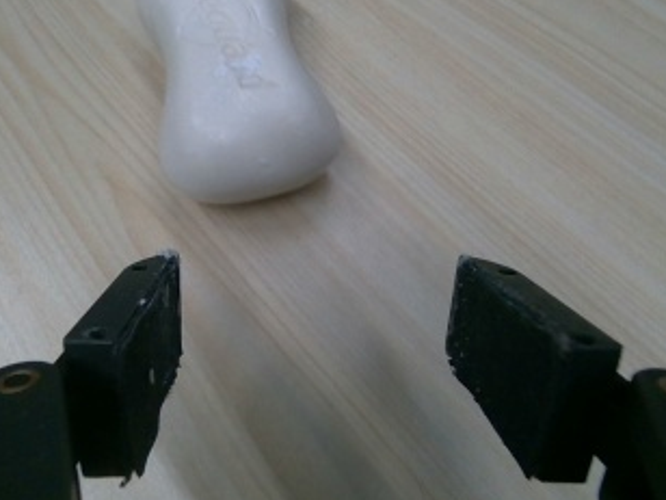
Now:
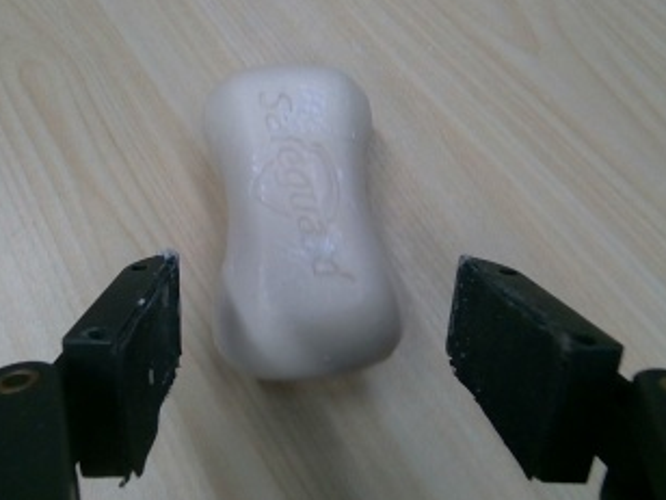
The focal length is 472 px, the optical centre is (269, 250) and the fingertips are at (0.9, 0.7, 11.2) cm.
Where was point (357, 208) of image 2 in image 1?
[276, 35]
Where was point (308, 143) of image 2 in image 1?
out of view
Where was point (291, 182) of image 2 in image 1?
[213, 21]
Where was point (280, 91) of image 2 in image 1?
out of view
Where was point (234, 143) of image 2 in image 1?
[161, 2]
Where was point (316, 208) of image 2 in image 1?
[238, 37]
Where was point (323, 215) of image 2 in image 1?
[244, 41]
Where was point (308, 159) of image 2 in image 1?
[227, 2]
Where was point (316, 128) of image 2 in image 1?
out of view
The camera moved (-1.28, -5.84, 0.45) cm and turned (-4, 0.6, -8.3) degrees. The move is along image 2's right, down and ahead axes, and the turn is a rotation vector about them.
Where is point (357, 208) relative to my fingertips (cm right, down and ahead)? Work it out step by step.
In image 1: (276, 35)
Lens distortion: small
Without the rotation = (276, 35) rotated by (4, -0.6, 8.3) degrees = (306, -3)
Parallax in y = -3 - 208 = -211 px
Pixels from centre = -3 - 250 = -253 px
Depth = (focal length × move down - pixels from centre × move ahead) / parallax = (472 × (-5.84) - (-253) × 0.45) / (-211) = (-2756.48 - (-113.85)) / (-211) = -2642.63 / (-211) = 12.5 cm
Right of the camera = (x - centre x) × depth / focal length = (357 - 269) × 12.5 / 472 = 2.3 cm
Down from the camera = (y - centre y) × depth / focal length = (208 - 250) × 12.5 / 472 = -1.1 cm
From the fingertips = (right, down, depth) - fingertips = (2.3, -1.1, 12.5) - (0.9, 0.7, 11.2) = (1.4, -1.8, 1.3) cm
Is that point where the fingertips would close? no
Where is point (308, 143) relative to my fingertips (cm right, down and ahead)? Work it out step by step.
In image 1: out of view, so can't triangulate
Depth ≈ 12.8 cm
Right of the camera = (x - centre x) × depth / focal length = (308 - 269) × 12.8 / 472 = 1.1 cm
Down from the camera = (y - centre y) × depth / focal length = (143 - 250) × 12.8 / 472 = -2.9 cm
From the fingertips = (right, down, depth) - fingertips = (1.1, -2.9, 12.8) - (0.9, 0.7, 11.2) = (0.2, -3.6, 1.6) cm
Is that point where the fingertips would close? no
